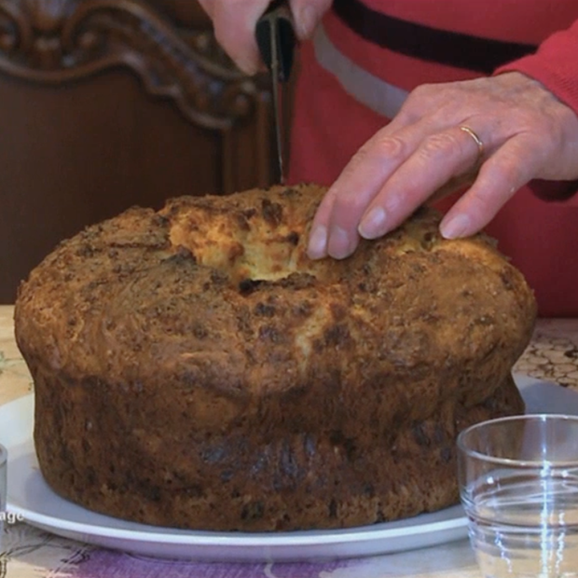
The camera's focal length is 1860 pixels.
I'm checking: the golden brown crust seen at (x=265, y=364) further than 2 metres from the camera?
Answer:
No
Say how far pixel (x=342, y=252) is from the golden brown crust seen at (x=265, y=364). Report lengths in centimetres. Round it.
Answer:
Approximately 13 centimetres
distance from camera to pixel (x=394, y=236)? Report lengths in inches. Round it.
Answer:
Approximately 42 inches
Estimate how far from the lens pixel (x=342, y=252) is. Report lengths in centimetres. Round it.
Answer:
Approximately 107 centimetres
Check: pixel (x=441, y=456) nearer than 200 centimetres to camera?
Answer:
Yes
